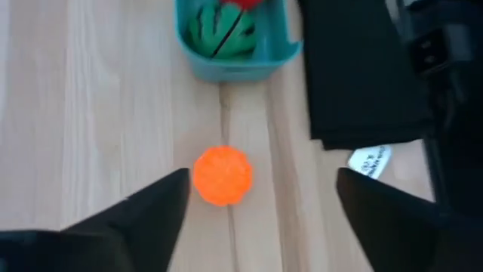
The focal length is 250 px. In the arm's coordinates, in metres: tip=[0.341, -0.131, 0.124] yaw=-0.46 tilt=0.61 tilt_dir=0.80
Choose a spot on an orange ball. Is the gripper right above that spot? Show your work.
Orange ball: at (222, 171)
Going straight down, the gripper lands at: (232, 187)
Offset right in the picture ≈ -0.008 m
Offset up in the picture ≈ 0.014 m
Picture right, in the arm's axes = (cos(yaw), sin(yaw)) = (cos(-0.46), sin(-0.46)) = (0.896, -0.444)
Picture up, in the arm's axes = (-sin(yaw), cos(yaw)) = (0.444, 0.896)
Move = offset right * picture right + offset up * picture up = -0.008 * (0.896, -0.444) + 0.014 * (0.444, 0.896) = (-0.001, 0.016) m
Goal = tip + move = (0.341, -0.131) + (-0.001, 0.016) = (0.340, -0.115) m
Distance to move = sqrt((-0.001)^2 + 0.016^2) = 0.016 m
Lined up (within 0.02 m)? 0.016 < 0.02, so yes
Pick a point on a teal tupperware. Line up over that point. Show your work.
Teal tupperware: at (275, 50)
Going straight down, the gripper lands at: (232, 187)
Offset right in the picture ≈ 0.044 m
Offset up in the picture ≈ 0.134 m
Picture right, in the arm's axes = (cos(yaw), sin(yaw)) = (cos(-0.46), sin(-0.46)) = (0.896, -0.444)
Picture up, in the arm's axes = (-sin(yaw), cos(yaw)) = (0.444, 0.896)
Move = offset right * picture right + offset up * picture up = 0.044 * (0.896, -0.444) + 0.134 * (0.444, 0.896) = (0.099, 0.101) m
Goal = tip + move = (0.341, -0.131) + (0.099, 0.101) = (0.440, -0.030) m
Distance to move = sqrt(0.099^2 + 0.101^2) = 0.141 m
Already lined up (within 0.02 m)? 0.141 >= 0.02, so no
